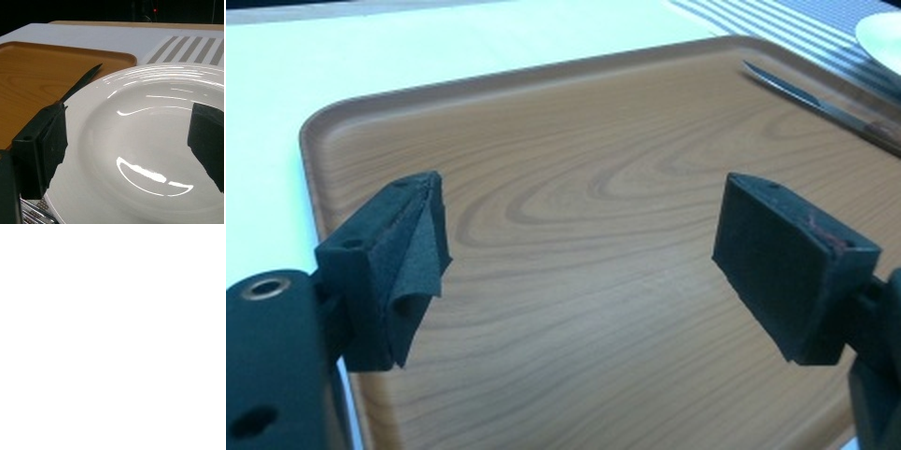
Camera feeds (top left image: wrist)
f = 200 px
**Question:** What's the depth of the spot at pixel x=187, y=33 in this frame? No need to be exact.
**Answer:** Roughly 41 cm.

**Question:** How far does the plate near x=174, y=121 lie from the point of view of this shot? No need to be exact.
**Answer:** I'd say 20 cm.

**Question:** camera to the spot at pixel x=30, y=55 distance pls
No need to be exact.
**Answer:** Around 43 cm.

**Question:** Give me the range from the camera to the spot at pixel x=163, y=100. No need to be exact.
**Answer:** 22 cm or so.

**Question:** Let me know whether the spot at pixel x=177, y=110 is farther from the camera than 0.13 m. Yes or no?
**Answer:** yes

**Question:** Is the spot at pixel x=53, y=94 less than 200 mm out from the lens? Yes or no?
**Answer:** no

